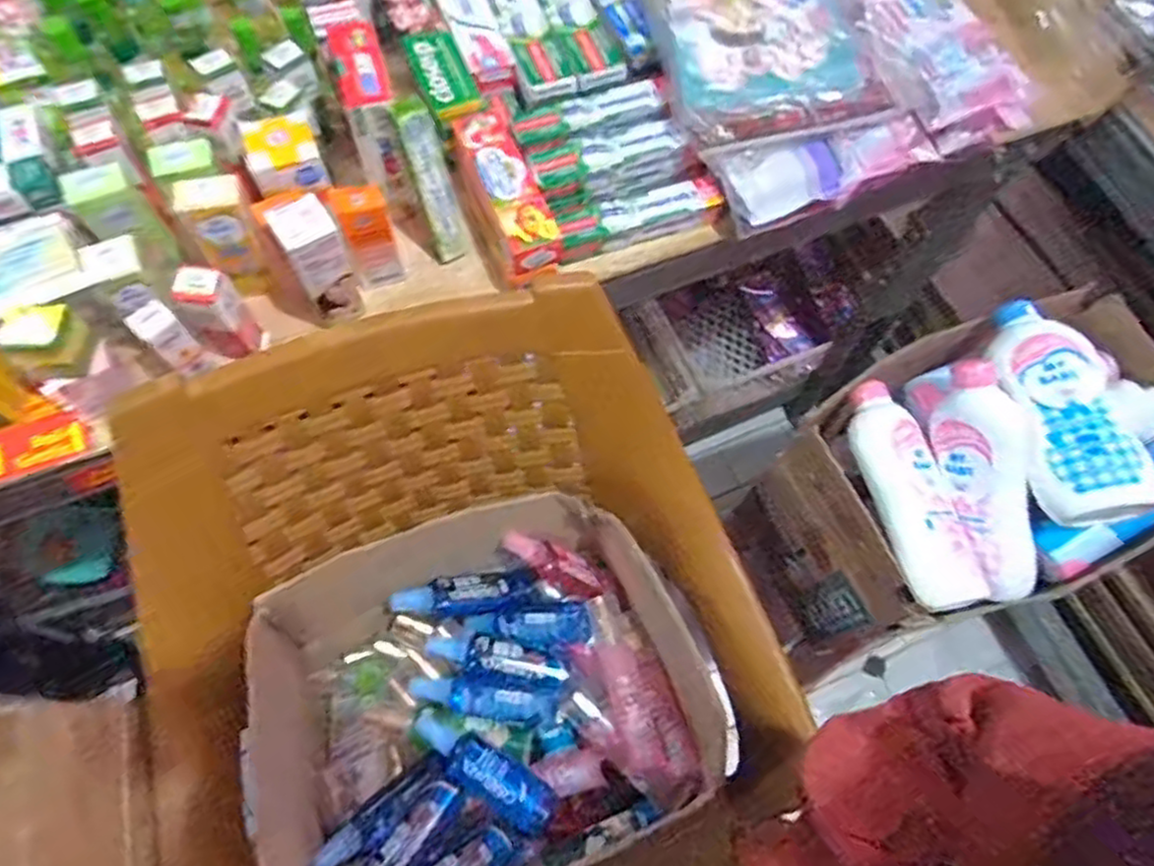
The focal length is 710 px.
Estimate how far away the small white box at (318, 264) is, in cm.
57.4
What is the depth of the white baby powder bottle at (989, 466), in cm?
64.9
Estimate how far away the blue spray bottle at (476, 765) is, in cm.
65.8
